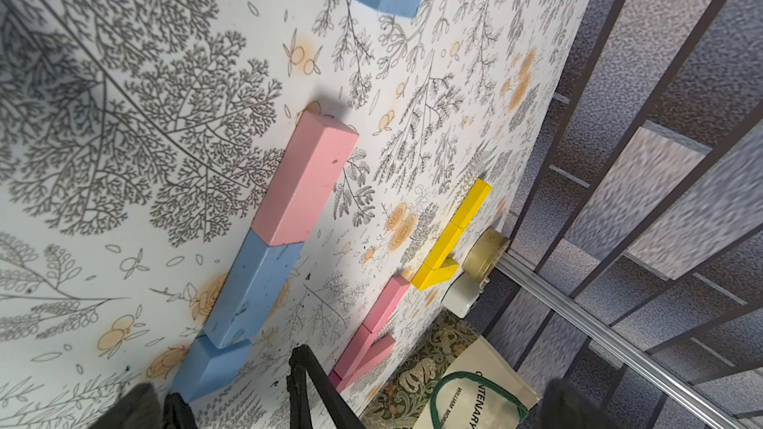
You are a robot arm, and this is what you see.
> To widen the gap between the blue brick seen at (206, 373) and the pink brick seen at (322, 144), which way in the picture should the blue brick seen at (206, 373) be slid, right or left?
A) right
B) left
B
> When laying out callouts, which side of the blue brick seen at (206, 373), right or left, is nearer the gripper?
A) left
B) right
B
